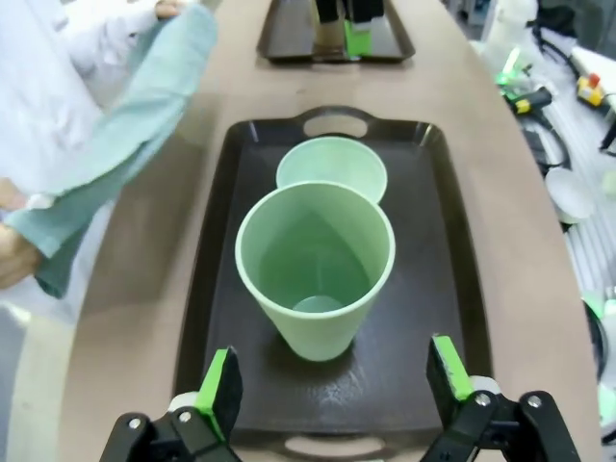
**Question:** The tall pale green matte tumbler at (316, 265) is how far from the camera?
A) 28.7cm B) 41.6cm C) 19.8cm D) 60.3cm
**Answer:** A

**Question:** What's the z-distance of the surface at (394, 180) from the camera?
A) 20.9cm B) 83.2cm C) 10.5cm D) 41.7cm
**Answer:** D

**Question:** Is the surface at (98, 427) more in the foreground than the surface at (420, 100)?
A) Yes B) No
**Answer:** A

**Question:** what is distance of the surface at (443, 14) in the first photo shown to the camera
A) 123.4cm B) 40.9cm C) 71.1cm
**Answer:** C

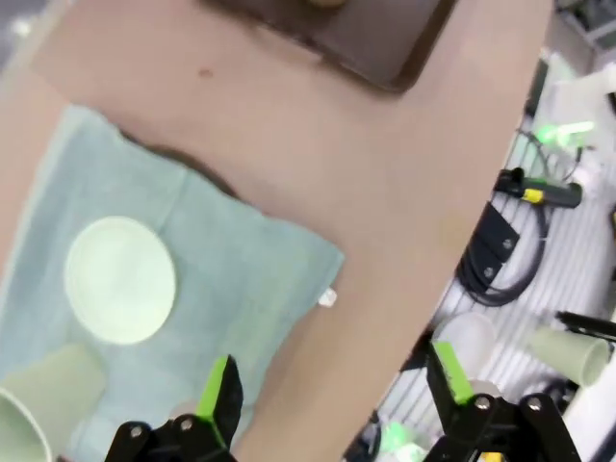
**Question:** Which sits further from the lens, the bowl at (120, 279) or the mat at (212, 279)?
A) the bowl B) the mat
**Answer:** B

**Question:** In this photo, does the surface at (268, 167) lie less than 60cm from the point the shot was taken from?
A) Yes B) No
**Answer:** A

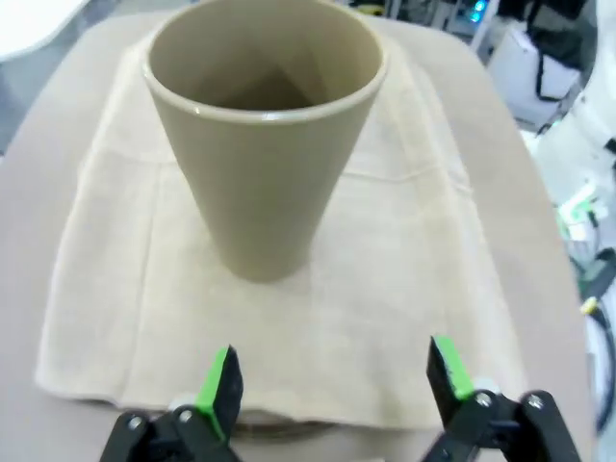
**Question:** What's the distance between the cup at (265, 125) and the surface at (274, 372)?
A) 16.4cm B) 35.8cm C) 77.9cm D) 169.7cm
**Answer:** A

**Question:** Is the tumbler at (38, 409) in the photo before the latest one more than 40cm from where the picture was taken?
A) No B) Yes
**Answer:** A

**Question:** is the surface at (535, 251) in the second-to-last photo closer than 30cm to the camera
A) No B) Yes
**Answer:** A

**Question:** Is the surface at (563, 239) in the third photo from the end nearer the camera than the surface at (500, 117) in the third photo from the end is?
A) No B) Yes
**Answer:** B

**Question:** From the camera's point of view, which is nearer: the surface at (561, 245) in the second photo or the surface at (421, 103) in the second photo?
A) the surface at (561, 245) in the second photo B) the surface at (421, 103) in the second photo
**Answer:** B

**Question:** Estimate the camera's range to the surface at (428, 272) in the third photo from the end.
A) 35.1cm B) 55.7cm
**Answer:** A

